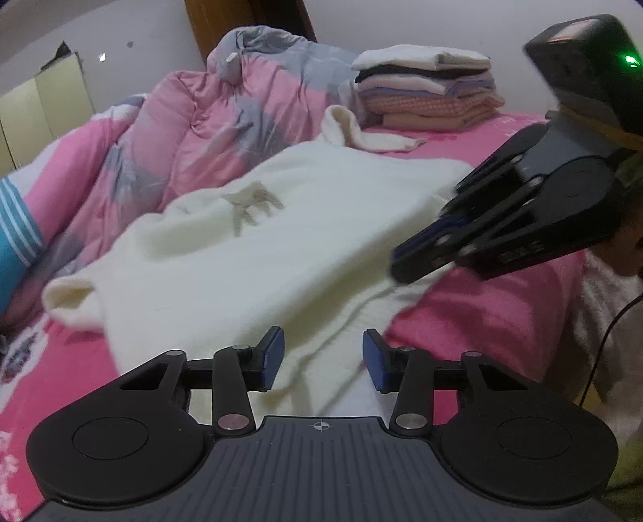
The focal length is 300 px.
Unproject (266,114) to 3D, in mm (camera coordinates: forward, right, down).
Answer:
(619, -129, -341)

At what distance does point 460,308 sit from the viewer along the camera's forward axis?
0.183 m

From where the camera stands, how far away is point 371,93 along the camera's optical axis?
0.666 m

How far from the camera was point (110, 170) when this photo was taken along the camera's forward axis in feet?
1.749

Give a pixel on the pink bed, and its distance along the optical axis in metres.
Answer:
[494, 305], 0.180 metres

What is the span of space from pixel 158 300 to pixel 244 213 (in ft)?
0.558

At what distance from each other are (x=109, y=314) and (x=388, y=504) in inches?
12.75

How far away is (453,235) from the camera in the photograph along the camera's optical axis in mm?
156

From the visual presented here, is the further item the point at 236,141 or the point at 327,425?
the point at 236,141

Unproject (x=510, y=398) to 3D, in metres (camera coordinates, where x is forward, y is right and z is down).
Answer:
(0.062, 0.049, 0.035)

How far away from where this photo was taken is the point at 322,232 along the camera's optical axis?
291mm

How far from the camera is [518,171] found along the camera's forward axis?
0.477 ft

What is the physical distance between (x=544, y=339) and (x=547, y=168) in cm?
13.2

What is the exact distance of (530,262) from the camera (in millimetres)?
113

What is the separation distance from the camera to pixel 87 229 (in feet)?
1.610

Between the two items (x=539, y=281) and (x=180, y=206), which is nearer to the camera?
(x=539, y=281)

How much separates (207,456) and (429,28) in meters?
1.810

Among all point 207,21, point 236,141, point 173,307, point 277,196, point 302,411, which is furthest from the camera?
point 207,21
